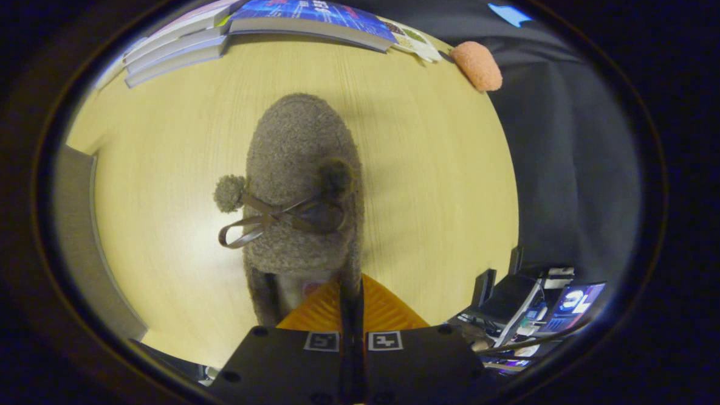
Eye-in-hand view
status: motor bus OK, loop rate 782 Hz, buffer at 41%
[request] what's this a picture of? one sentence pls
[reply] A fisheye gripper-camera view of a fuzzy brown slipper on a light wooden tabletop, with books behind it.
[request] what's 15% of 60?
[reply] 15% of 60 is 9.
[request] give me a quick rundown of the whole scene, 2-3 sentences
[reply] A fuzzy brown slipper with a bow and pom-poms is on a pale wood-grain table, right in front of a gripper with orange fingers. Books are stacked along the far edge, with a fuzzy orange lump near the corner. Off to the right it's mostly dark, with some electronics and a lit display.
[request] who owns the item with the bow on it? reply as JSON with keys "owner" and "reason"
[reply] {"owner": null, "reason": "can't tell who owns it from a photo"}
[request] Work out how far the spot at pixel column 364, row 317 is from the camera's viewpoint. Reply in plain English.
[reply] The depth of the spot at pixel column 364, row 317 is 3.3in.
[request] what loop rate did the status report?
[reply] 782 Hz
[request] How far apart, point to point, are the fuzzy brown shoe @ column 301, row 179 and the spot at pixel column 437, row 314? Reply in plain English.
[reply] Between the fuzzy brown shoe @ column 301, row 179 and the spot at pixel column 437, row 314, the distance is 12.4in.
